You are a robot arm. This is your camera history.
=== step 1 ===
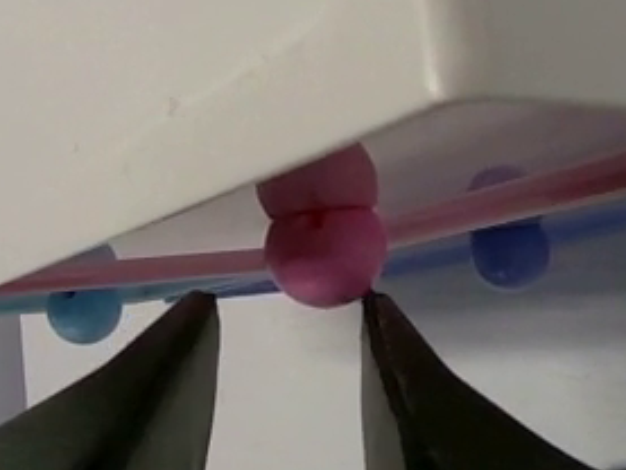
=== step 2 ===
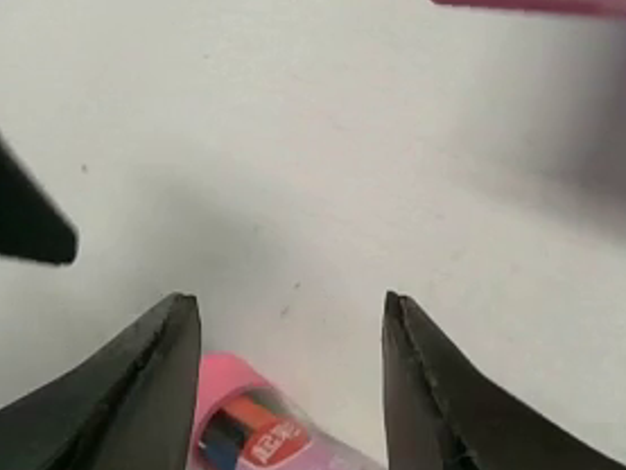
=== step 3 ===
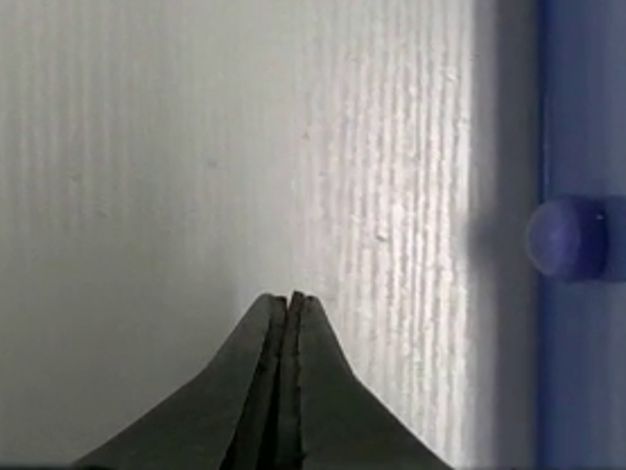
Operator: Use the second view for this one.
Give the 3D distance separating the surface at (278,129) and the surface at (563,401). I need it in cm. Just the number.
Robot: 19.9
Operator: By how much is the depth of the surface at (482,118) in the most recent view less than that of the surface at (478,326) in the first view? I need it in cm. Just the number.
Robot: 5.2
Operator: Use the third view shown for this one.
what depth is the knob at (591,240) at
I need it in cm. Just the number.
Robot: 18.2
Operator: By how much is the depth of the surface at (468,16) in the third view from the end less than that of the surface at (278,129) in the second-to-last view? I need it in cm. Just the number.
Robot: 36.6
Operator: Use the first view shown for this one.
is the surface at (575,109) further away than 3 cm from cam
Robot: yes
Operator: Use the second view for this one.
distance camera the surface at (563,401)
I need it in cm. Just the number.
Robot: 28.3
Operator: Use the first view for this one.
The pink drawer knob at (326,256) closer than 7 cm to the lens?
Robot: no
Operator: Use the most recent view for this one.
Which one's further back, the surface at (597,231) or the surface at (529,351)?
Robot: surface at (529,351)
